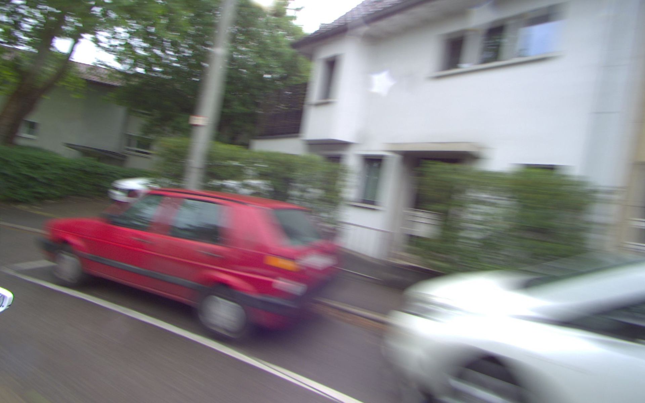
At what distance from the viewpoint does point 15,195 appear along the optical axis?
1009 centimetres

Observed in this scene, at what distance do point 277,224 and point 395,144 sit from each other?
618 cm

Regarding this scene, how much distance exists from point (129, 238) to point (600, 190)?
7.12 metres

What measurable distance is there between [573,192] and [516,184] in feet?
2.31

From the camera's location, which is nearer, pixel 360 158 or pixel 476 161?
pixel 476 161

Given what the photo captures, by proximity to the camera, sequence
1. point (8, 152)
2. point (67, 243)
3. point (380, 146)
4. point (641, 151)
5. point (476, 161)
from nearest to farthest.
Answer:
point (67, 243) → point (641, 151) → point (476, 161) → point (380, 146) → point (8, 152)

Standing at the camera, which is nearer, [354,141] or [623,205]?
[623,205]

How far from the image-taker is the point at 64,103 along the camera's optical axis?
2191cm

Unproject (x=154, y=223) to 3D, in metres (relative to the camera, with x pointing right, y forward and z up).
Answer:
(-1.89, 3.71, -0.14)

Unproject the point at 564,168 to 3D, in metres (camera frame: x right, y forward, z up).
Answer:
(4.41, 6.08, 0.75)

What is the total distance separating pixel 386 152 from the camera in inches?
346

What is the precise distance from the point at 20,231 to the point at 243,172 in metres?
4.92

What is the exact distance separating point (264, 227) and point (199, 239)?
1.10m

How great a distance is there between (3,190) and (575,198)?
1409 centimetres

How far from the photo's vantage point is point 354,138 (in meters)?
9.80

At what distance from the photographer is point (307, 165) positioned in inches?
262

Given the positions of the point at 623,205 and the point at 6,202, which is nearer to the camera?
the point at 623,205

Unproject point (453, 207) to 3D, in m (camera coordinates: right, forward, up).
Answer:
(2.05, 5.26, 0.05)

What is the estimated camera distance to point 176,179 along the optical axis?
784 centimetres

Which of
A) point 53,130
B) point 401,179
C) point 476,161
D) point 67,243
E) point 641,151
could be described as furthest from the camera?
point 53,130

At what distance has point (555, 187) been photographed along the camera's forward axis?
474 cm

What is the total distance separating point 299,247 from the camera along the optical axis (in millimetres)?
3543

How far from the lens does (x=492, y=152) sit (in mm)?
6945
